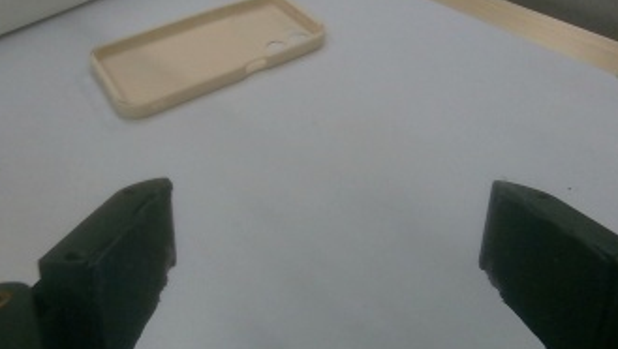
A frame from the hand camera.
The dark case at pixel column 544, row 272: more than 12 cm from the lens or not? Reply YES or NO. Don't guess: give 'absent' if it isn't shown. absent
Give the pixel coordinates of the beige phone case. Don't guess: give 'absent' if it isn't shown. column 203, row 53
